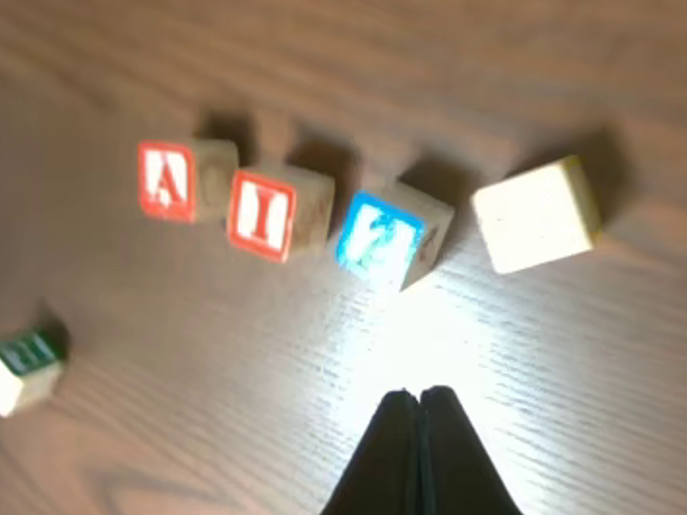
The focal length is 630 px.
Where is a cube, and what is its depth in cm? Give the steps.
Position in the image: (397, 225)
Endpoints: (373, 284), (410, 188)
Size in the image = √((410 − 373)² + (284 − 188)²) = 103 px
Physical size ≈ 4.0 cm
Distance from the camera = focal length × physical size / size in the image = 630 × 4.0 / 103 = 24.5 cm
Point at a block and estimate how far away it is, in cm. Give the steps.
Position in the image: (538, 217)
Endpoints: (523, 173), (552, 260)
Size in the image = √((552 − 523)² + (260 − 173)²) = 92 px
Physical size ≈ 2.9 cm
Distance from the camera = focal length × physical size / size in the image = 630 × 2.9 / 92 = 19.9 cm
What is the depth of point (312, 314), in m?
0.282
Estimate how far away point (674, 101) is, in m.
0.207
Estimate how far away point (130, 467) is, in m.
0.350
